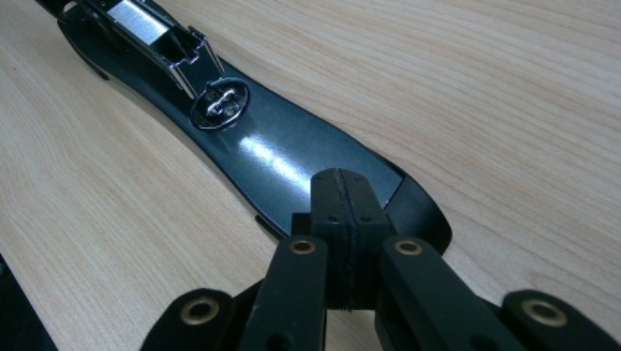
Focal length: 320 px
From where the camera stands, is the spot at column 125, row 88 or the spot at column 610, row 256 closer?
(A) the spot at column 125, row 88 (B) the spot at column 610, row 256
B
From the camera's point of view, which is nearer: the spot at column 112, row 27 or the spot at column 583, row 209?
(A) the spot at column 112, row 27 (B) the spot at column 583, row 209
B
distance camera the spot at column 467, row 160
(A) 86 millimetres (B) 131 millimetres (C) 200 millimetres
B
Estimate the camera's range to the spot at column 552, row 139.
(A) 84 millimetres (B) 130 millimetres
B
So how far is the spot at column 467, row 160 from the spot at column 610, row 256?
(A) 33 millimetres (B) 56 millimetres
B
